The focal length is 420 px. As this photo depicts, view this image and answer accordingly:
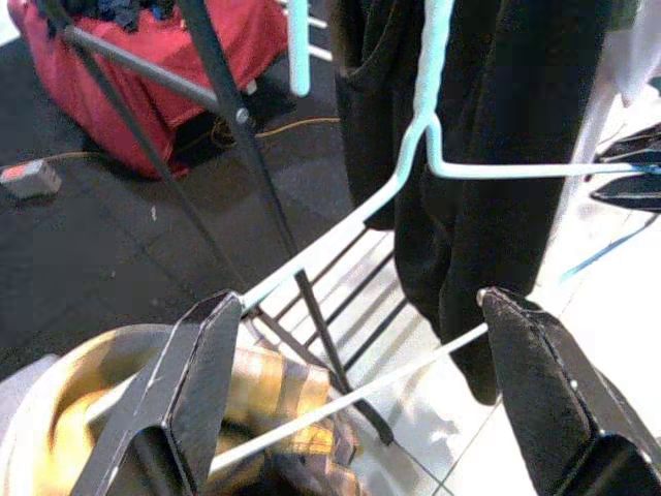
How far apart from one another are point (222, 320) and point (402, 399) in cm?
96.0

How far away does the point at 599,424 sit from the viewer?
0.065 metres

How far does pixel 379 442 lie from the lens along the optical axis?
3.037ft

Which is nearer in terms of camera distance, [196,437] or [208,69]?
[196,437]

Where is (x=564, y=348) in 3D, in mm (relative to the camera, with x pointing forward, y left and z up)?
(78, -43, -19)

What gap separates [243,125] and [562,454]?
12.49 inches

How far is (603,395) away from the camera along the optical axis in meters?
0.069

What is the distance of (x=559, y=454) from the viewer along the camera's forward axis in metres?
0.073

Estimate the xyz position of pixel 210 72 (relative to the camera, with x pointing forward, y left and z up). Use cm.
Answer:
(30.7, 9.2, 12.8)

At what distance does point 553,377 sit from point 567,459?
0.044 ft

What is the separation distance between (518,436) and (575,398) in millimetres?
24

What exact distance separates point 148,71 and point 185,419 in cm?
40.3

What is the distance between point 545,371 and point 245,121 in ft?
1.008

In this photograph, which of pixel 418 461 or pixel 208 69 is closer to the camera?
pixel 208 69

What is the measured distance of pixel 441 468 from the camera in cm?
88.4

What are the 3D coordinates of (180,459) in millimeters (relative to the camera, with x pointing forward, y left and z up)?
(71, 27, -36)

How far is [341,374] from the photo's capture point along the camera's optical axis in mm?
764

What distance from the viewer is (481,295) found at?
11.2cm

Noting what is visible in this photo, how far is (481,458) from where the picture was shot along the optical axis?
34.68 inches

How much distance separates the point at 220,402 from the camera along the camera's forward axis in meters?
0.090

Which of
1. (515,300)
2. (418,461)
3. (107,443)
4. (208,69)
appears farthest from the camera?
(418,461)

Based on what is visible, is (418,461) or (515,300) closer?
(515,300)

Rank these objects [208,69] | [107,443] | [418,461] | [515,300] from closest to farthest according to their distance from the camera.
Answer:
1. [107,443]
2. [515,300]
3. [208,69]
4. [418,461]
